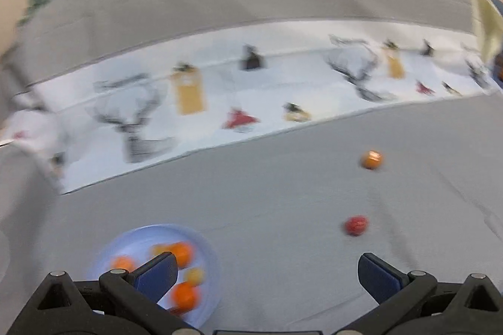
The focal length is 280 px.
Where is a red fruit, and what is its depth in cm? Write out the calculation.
Location: (357, 224)
Edges: (344, 225), (368, 225)
Size in pixels = 368 - 344 = 24 px
Real size ~ 3.6 cm
Depth = focal length * real size / size in pixels = 280 * 3.6 / 24 = 42.0 cm
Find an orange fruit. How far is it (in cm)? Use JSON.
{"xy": [185, 295], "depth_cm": 32.1}
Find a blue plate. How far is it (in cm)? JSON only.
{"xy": [135, 244], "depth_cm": 39.4}
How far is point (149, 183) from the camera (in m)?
0.521
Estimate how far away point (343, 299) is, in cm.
33.3
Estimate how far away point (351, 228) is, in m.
0.409
